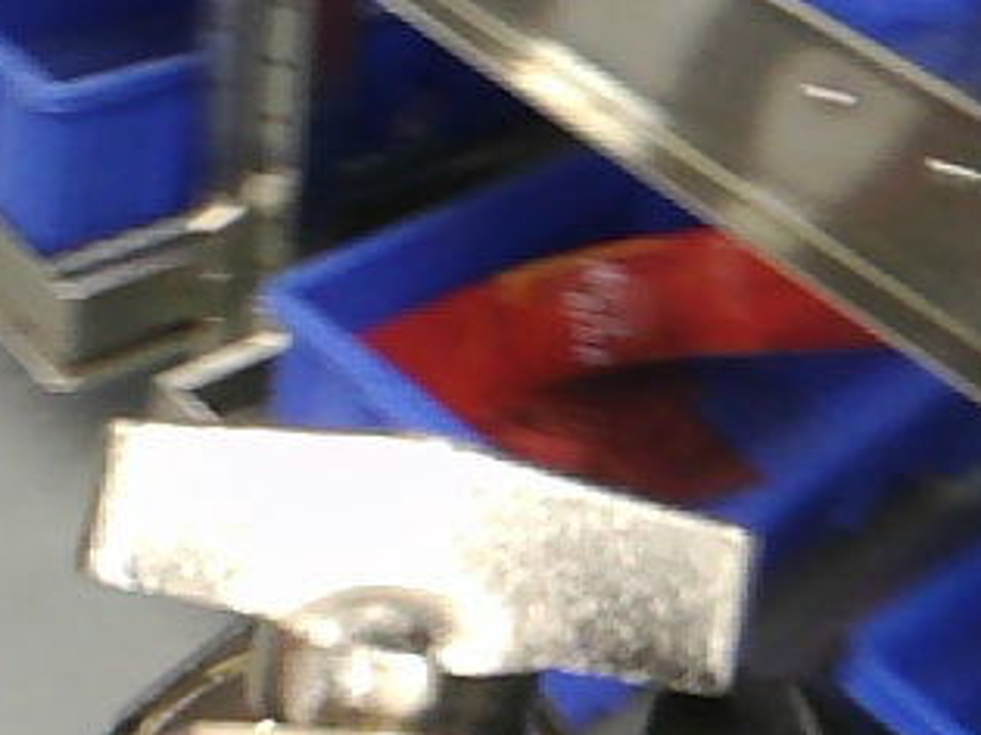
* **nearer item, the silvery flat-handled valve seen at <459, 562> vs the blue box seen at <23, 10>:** The silvery flat-handled valve.
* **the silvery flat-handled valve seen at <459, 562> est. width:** 1.5 centimeters.
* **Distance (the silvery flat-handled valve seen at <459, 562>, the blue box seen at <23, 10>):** 149.6 centimeters.
